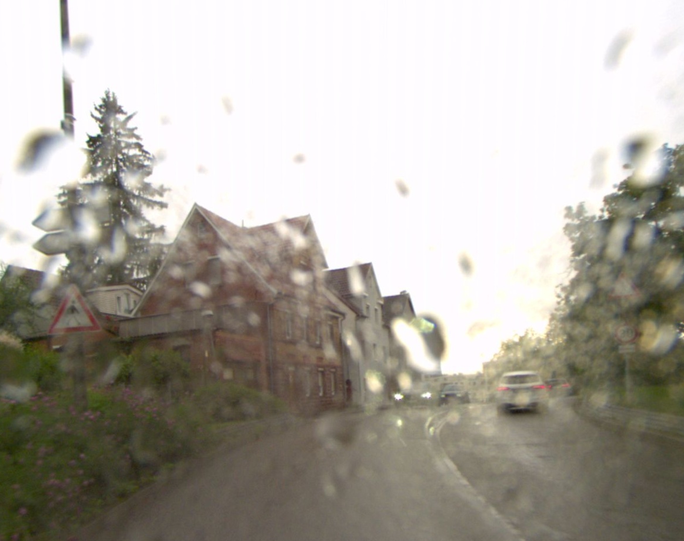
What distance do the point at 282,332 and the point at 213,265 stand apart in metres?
5.08

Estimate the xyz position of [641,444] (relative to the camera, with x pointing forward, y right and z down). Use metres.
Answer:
(11.08, 6.04, 3.56)

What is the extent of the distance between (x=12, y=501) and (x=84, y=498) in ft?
2.16

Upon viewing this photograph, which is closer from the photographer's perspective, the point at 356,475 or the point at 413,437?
the point at 356,475

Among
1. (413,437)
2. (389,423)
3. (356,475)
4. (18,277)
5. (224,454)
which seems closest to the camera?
(356,475)

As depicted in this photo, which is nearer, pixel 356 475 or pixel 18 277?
pixel 356 475

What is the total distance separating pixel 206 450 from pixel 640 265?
15166 mm

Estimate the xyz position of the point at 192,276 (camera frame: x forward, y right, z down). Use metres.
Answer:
(27.49, -7.84, 0.35)

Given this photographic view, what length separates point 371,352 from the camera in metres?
38.9

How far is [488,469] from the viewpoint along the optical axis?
28.7 ft

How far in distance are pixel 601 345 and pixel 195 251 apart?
21062 mm

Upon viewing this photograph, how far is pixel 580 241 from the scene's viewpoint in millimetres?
21299

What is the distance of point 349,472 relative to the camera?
865cm

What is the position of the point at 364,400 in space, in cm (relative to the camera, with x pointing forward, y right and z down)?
(3615, 143, 888)

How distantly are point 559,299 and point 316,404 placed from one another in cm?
1439

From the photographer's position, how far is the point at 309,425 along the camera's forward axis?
17632 millimetres

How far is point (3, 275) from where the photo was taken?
2430 cm

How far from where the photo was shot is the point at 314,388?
28339 millimetres

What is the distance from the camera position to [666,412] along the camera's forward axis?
12875 mm

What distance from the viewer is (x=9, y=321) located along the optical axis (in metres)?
24.2

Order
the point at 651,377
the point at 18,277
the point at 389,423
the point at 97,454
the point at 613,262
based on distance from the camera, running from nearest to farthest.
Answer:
the point at 97,454
the point at 389,423
the point at 613,262
the point at 18,277
the point at 651,377

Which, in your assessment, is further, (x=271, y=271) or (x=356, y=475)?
(x=271, y=271)

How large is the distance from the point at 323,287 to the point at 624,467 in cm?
2974
